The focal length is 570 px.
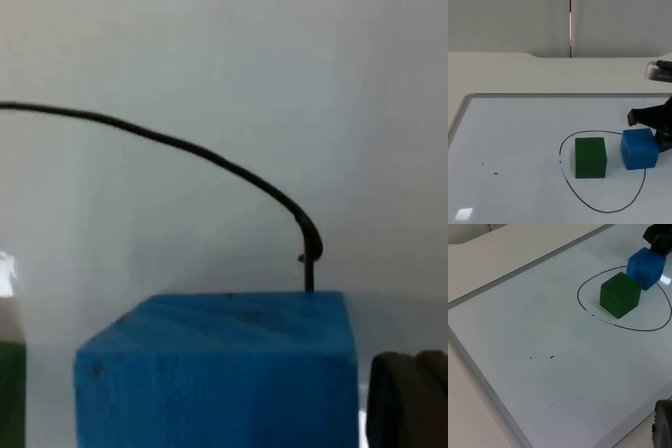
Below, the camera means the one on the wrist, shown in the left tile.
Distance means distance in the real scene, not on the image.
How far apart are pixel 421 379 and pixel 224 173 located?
0.07 meters

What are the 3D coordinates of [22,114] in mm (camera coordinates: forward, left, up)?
(154, 55, 30)

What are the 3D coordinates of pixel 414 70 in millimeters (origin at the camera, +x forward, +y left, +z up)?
(137, -44, 36)

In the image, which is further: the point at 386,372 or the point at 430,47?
the point at 430,47

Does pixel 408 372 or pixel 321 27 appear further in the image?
pixel 321 27

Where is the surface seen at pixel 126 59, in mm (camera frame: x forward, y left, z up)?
(149, 25, 43)

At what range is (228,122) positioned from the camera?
14.5 cm

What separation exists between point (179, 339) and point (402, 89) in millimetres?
79

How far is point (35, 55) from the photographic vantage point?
15.3cm

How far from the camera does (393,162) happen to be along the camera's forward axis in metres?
0.14

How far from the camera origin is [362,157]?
0.460 ft

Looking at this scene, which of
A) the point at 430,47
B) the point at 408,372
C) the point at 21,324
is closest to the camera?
the point at 408,372

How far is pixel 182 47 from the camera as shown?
5.75 inches

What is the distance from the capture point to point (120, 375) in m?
0.10

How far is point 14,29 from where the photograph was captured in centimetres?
15.3

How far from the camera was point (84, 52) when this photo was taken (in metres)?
0.15

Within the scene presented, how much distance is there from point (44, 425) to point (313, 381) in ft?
0.31

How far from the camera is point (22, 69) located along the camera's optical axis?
0.504ft

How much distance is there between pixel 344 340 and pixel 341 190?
0.05 m

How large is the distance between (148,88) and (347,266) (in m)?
0.07

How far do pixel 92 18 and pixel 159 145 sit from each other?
3.8cm

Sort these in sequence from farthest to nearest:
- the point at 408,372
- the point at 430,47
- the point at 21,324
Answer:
the point at 21,324 > the point at 430,47 > the point at 408,372

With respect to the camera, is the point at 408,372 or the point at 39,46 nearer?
the point at 408,372
